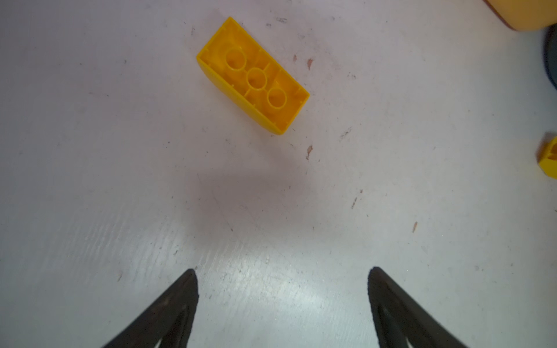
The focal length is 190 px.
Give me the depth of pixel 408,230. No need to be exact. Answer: about 178 mm
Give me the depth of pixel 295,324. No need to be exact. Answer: about 151 mm
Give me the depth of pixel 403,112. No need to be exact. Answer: about 175 mm
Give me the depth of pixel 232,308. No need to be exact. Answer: about 138 mm
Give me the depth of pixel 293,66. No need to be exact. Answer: about 148 mm
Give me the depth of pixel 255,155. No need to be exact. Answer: about 141 mm
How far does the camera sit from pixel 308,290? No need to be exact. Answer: about 153 mm
